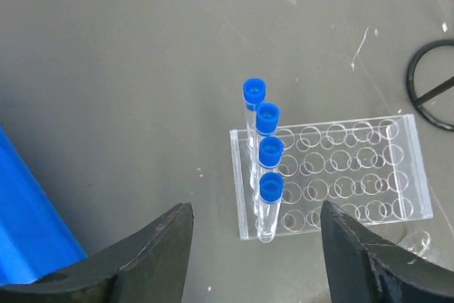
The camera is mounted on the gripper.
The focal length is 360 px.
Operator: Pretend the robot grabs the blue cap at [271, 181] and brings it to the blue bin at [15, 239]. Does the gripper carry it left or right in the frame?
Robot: left
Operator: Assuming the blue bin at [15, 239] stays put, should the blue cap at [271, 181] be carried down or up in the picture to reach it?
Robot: down
